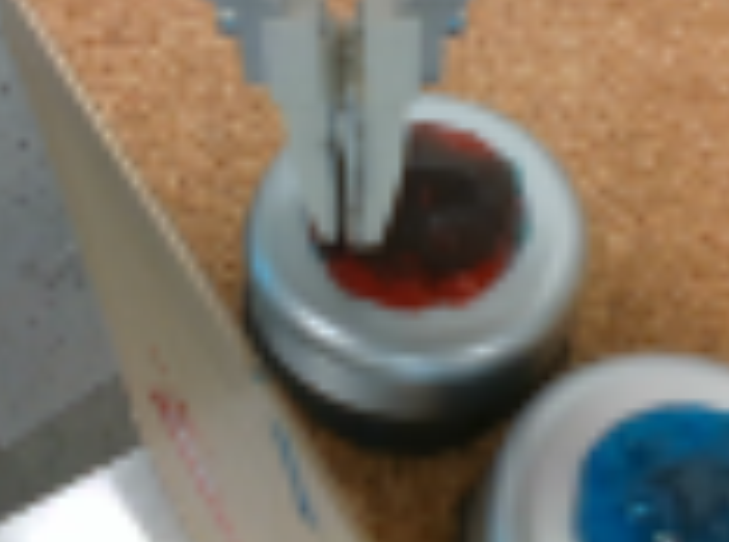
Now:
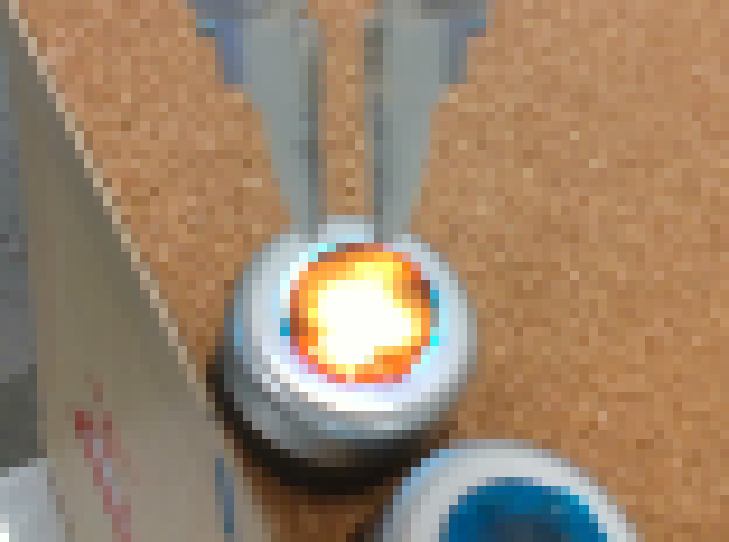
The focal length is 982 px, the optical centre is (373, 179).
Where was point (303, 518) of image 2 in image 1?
[390, 489]
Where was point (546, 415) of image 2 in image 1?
[695, 319]
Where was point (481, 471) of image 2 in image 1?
[623, 402]
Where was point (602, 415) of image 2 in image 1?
out of view
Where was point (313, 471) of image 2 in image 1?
[393, 429]
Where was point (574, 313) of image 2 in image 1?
[712, 185]
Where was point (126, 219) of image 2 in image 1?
[126, 150]
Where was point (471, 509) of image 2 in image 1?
[615, 454]
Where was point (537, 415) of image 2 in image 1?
[683, 321]
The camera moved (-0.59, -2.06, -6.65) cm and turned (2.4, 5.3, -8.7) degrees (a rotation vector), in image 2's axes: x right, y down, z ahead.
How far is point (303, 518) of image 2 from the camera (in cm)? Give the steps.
Same point in image 1: (390, 489)
Lens distortion: small
Without the rotation = (390, 489) rotated by (-2.4, -5.3, 8.7) degrees = (248, 528)
Parallax in x = 248 - 303 = -55 px
Pixels from centre = 248 - 373 = -125 px
Depth = (focal length × move right - pixels from centre × move ahead) / parallax = (982 × (-0.59) - (-125) × (-6.65)) / (-55) = (-579.38 - 831.25) / (-55) = -1410.63 / (-55) = 25.6 cm
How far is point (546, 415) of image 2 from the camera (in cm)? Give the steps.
Same point in image 1: (695, 319)
Lens distortion: small
Without the rotation = (695, 319) rotated by (-2.4, -5.3, 8.7) degrees = (572, 397)
Parallax in x = 572 - 546 = 26 px
Pixels from centre = 572 - 373 = 199 px
Depth = (focal length × move right - pixels from centre × move ahead) / parallax = (982 × (-0.59) - 199 × (-6.65)) / 26 = (-579.38 - (-1323.35)) / 26 = 743.97 / 26 = 28.6 cm
